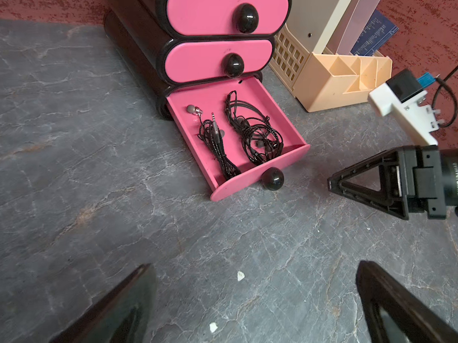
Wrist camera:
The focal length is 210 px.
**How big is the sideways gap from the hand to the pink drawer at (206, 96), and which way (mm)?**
left 86 millimetres

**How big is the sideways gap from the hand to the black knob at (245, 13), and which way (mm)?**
left 13 millimetres

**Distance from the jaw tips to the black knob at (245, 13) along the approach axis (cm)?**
22.1 centimetres

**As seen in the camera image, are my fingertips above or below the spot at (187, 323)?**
above

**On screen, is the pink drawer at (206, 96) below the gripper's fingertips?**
no

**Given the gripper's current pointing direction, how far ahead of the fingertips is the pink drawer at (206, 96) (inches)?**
11.7 inches

